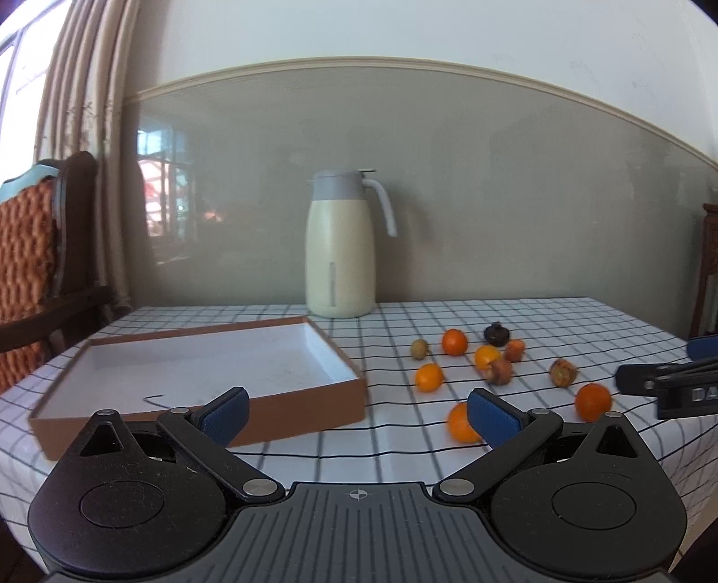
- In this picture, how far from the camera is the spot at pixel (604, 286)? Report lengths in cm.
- 78.7 cm
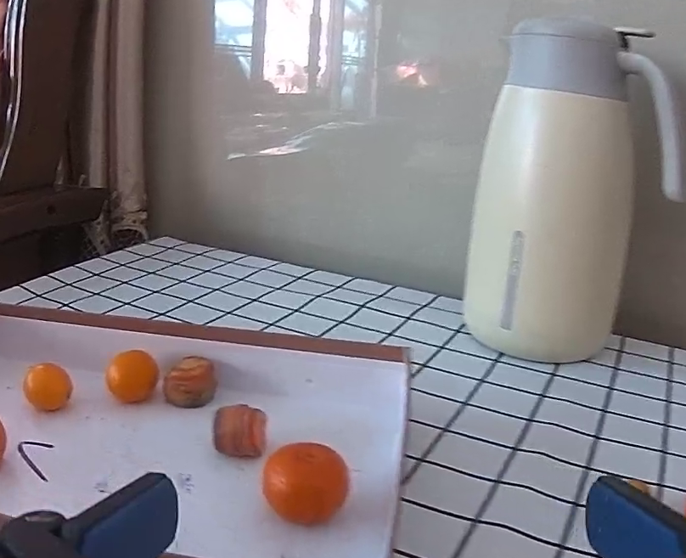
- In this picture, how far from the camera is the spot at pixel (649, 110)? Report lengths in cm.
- 52.0 cm
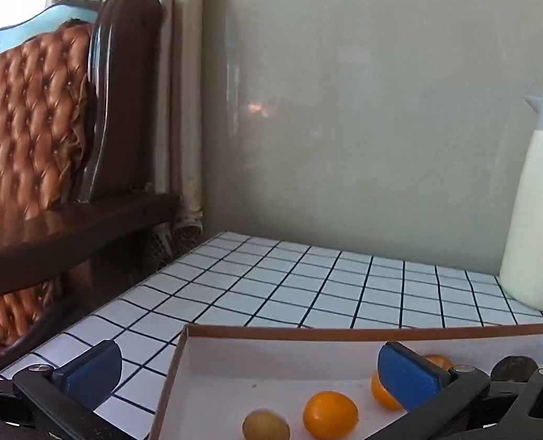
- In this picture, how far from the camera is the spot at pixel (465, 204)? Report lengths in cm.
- 54.8 cm
